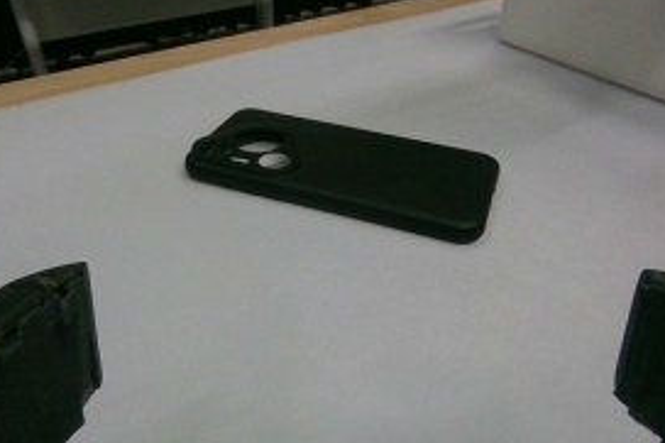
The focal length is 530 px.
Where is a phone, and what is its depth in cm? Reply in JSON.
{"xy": [407, 184], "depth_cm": 27.6}
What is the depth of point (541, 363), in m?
0.20
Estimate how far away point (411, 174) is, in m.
0.28
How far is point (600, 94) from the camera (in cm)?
38.4
